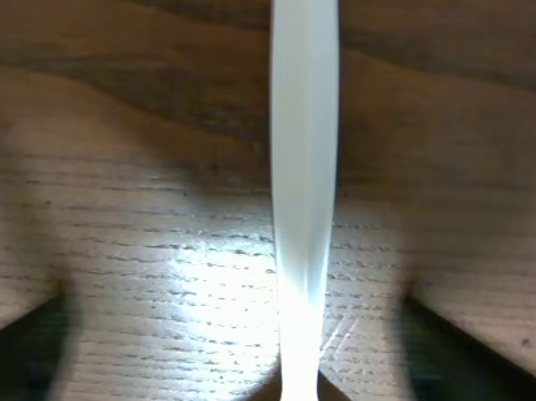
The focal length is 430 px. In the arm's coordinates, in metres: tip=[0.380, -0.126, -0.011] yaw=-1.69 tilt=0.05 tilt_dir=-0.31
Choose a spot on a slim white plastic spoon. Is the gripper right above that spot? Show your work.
Slim white plastic spoon: at (304, 31)
Going straight down, the gripper lands at: (222, 318)
Offset right in the picture ≈ 0.013 m
Offset up in the picture ≈ 0.063 m
Picture right, in the arm's axes = (cos(yaw), sin(yaw)) = (cos(-1.69), sin(-1.69)) = (-0.119, -0.993)
Picture up, in the arm's axes = (-sin(yaw), cos(yaw)) = (0.993, -0.119)
Move = offset right × picture right + offset up × picture up = 0.013 × (-0.119, -0.993) + 0.063 × (0.993, -0.119) = (0.061, -0.020) m
Goal = tip + move = (0.380, -0.126) + (0.061, -0.020) = (0.441, -0.146) m
Distance to move = √(0.061² + (-0.020)²) = 0.064 m
Lined up (within 0.02 m)? 0.064 ≥ 0.02, so no
